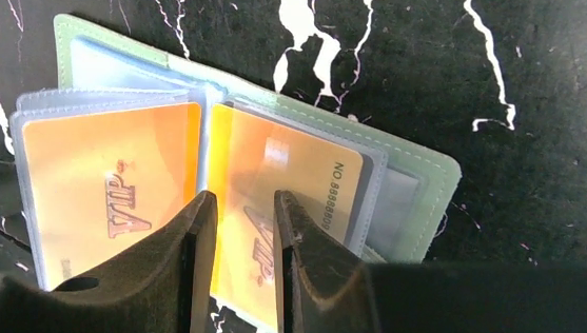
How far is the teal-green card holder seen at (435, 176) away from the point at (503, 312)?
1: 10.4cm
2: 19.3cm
1
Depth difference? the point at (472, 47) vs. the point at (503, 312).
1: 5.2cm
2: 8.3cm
2
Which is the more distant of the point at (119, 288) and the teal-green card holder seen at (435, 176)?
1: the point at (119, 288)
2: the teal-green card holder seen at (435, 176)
2
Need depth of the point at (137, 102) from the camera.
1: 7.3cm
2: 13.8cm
2
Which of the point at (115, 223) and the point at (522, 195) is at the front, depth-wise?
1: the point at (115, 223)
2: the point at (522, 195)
2
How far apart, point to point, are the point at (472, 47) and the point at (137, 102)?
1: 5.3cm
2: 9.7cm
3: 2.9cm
2
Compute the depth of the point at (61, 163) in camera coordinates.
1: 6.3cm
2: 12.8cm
2
